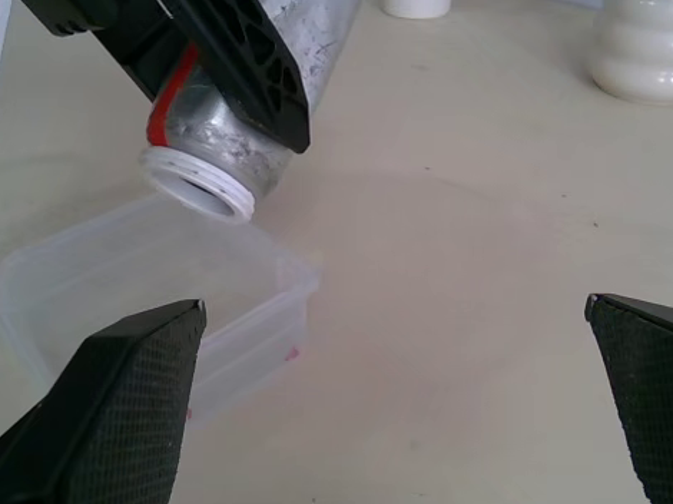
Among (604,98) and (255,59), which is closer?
(255,59)

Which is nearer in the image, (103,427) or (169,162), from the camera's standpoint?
(103,427)

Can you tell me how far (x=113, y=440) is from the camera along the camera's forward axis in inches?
2.58

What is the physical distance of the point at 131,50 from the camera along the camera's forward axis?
19.2cm

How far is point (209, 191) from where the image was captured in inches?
7.58

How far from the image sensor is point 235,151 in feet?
0.618

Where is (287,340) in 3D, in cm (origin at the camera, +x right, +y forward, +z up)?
(-2.0, 22.9, -3.6)

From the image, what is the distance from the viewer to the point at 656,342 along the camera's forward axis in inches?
3.09

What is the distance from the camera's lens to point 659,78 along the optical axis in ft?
1.303

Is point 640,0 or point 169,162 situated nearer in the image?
point 169,162

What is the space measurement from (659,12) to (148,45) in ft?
1.130

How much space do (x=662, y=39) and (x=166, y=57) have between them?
34.5 cm

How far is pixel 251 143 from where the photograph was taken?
0.629 feet

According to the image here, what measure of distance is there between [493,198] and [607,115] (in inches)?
5.94

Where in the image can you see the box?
(122, 285)

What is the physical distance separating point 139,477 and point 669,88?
44.7 cm

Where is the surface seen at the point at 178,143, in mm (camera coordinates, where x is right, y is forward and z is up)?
(-51, 185, 35)

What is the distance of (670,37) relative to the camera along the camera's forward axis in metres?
0.378
